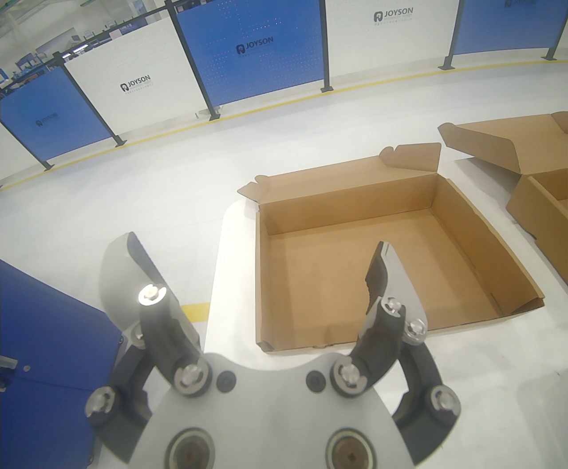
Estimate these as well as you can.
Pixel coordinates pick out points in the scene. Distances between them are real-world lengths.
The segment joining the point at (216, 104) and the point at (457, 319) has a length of 3.447 m.
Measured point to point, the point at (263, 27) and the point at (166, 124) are 1.916 m apart.
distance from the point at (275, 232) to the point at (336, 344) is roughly 0.220 m
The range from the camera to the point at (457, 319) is 0.264 m.
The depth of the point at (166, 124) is 3.170 m.
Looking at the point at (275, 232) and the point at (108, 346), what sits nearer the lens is the point at (275, 232).
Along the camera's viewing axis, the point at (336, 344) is 0.280 m out.
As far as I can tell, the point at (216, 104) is 2.915 m from the camera.
